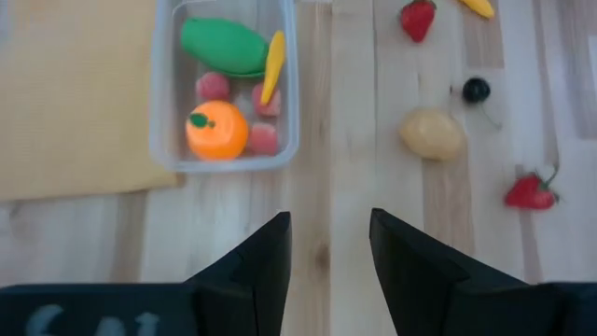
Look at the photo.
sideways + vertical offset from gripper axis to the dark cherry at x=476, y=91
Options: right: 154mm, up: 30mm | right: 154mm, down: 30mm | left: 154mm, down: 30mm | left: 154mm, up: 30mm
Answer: right: 154mm, up: 30mm
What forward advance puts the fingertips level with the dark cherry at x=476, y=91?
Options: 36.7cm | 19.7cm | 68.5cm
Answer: 19.7cm
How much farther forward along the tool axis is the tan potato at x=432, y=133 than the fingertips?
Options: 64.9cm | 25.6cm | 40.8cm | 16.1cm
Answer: 16.1cm
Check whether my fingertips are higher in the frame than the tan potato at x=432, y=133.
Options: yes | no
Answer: no
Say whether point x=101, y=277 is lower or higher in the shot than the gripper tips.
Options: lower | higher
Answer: lower
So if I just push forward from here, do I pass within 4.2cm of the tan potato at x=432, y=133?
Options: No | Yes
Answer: No
